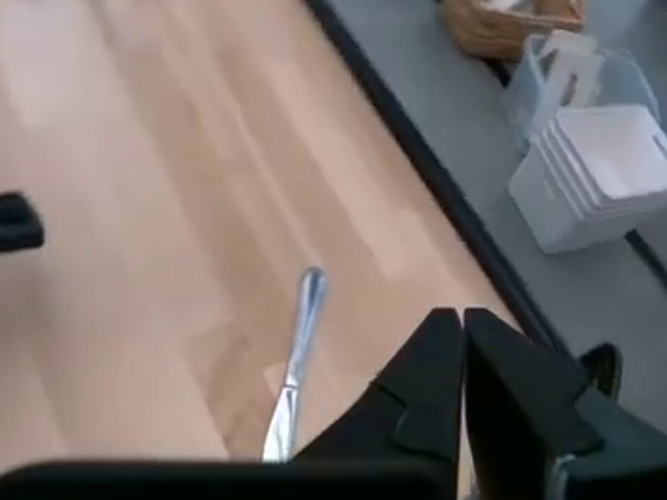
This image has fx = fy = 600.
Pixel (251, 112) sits sixty-three centimetres from the camera.
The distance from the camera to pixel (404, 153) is sixty-five centimetres.
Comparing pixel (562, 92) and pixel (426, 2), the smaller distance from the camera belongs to pixel (562, 92).
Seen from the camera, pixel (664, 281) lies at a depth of one hundred eighty-four centimetres.
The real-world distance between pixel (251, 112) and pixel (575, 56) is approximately one hundred fifty-nine centimetres.
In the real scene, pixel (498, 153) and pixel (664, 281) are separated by sixty-seven centimetres, point to point.
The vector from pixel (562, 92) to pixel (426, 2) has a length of seventy-one centimetres.
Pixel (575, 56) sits one hundred eighty-eight centimetres from the camera.
